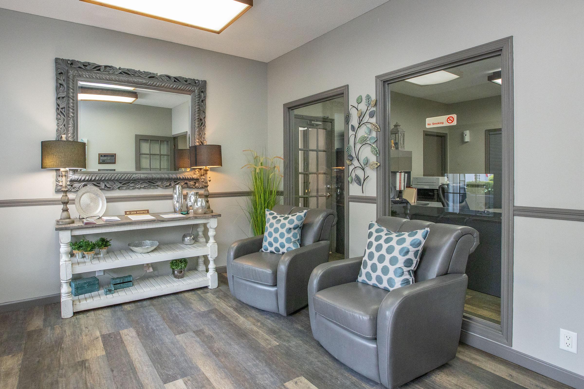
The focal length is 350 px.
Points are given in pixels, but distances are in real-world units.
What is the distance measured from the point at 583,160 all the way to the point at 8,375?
11.6ft

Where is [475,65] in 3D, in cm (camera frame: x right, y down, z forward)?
(131, -92, 251)

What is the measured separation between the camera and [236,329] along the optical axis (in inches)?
107

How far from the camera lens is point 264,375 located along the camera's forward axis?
210 cm

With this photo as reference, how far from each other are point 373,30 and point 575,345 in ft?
9.04

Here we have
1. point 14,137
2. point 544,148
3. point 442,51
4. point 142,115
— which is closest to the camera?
point 544,148

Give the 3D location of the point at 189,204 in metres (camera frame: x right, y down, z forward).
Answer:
(-1.10, 0.11, 3.80)

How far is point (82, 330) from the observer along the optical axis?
273cm

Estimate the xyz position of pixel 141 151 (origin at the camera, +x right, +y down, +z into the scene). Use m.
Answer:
(-1.59, -0.46, 3.74)

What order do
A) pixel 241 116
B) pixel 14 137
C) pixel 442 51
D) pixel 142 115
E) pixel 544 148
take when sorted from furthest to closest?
pixel 241 116
pixel 142 115
pixel 14 137
pixel 442 51
pixel 544 148

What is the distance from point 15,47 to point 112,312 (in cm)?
248

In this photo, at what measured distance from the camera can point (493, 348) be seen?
2342 millimetres

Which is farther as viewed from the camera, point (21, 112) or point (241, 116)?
point (241, 116)

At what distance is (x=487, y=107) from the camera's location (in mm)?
2465

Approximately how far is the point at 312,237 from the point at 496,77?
1866mm

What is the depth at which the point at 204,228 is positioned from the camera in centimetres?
425

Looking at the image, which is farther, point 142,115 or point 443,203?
point 142,115

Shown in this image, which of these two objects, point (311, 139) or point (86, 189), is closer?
point (86, 189)

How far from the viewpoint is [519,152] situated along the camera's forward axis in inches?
87.0

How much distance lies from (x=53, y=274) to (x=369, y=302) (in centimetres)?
301

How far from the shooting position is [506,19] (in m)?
2.25

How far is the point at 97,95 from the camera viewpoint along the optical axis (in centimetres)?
350

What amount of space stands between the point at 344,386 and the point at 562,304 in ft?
4.45
